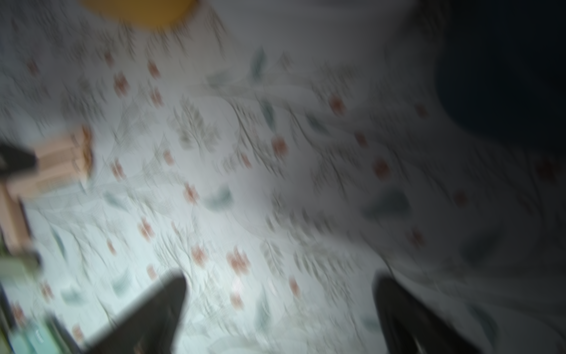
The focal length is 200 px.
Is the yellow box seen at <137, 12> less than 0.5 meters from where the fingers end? Yes.
